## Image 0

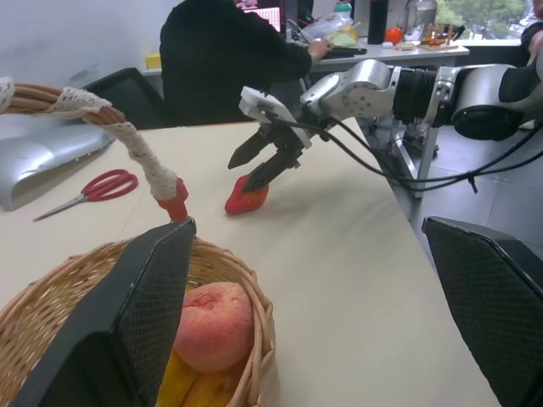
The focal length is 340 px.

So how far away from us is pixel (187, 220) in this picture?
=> 3.8 inches.
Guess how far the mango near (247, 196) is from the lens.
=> Estimated at 18.3 inches.
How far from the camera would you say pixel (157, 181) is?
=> It's about 9.1 inches away.
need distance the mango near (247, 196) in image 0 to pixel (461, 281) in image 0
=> approx 15.5 inches
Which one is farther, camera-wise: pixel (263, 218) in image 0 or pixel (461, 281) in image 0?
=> Pixel (263, 218) in image 0 is the more distant one.
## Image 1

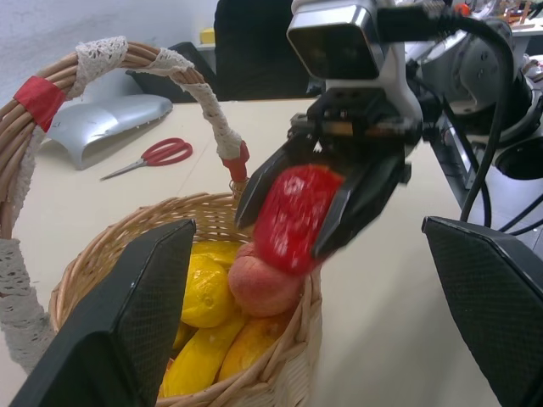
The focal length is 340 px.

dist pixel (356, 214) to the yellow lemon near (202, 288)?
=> The distance is about 5.7 inches.
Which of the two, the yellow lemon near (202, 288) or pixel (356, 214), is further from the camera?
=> I'd go with the yellow lemon near (202, 288).
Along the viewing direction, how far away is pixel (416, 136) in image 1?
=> Maybe 6.5 inches.
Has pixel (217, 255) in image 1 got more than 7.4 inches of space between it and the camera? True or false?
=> true
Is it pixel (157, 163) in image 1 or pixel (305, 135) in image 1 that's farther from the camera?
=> That's pixel (157, 163) in image 1.
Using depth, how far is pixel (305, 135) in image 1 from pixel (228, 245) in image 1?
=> About 6.6 inches, straight-line.
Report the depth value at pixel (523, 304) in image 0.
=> The camera is 2.4 inches from pixel (523, 304) in image 0.
